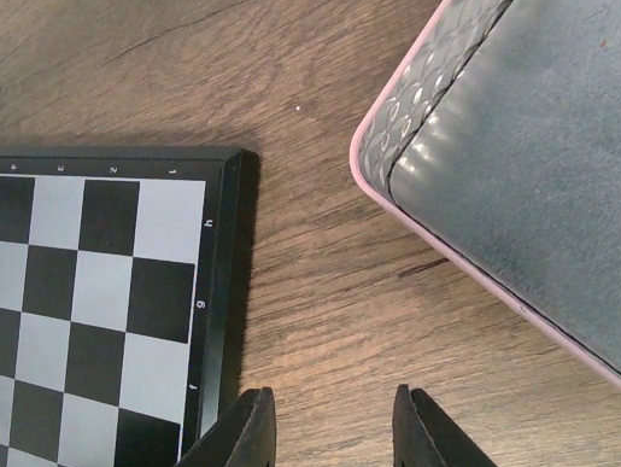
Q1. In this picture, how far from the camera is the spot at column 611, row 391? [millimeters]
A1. 142 mm

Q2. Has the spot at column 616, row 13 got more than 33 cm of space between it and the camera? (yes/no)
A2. no

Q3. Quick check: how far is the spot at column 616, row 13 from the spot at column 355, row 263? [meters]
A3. 0.119 m

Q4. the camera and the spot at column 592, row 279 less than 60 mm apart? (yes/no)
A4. no

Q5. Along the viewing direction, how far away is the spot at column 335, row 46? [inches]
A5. 7.4 in

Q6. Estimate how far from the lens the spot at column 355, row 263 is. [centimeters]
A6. 17.8 cm

